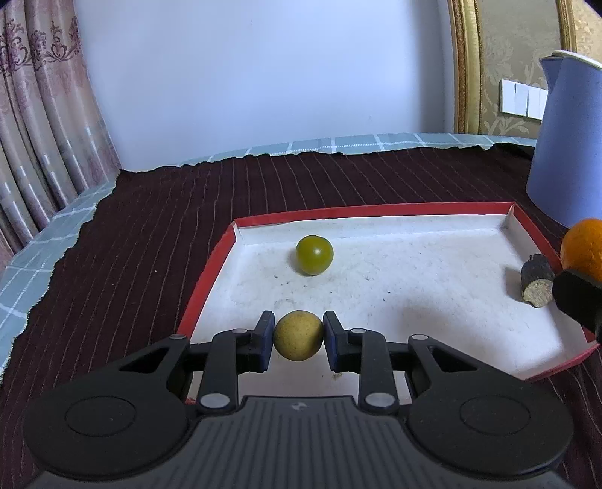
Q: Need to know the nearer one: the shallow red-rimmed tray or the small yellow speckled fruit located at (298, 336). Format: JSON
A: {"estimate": "small yellow speckled fruit"}
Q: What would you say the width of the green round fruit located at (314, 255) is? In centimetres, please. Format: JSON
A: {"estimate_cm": 3.4}
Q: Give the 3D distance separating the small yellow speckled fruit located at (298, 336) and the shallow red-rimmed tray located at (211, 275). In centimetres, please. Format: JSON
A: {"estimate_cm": 13.5}
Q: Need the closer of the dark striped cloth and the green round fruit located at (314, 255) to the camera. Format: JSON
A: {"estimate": "green round fruit"}
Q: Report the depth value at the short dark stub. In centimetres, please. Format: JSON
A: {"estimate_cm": 16.4}
